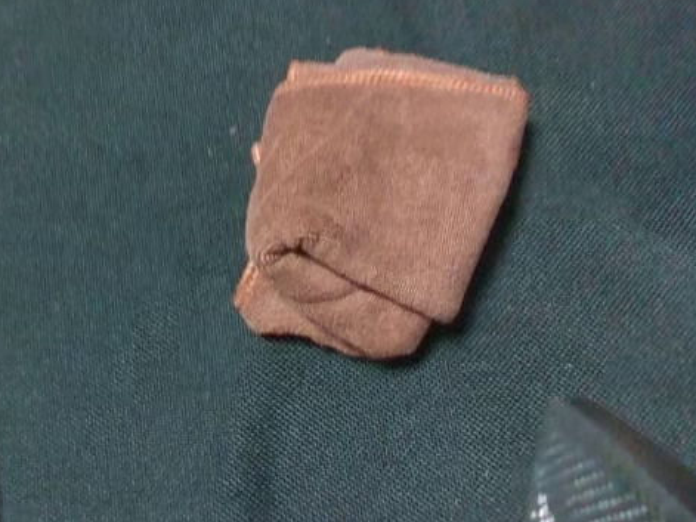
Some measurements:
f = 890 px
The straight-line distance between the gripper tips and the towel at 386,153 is 8.4 inches.
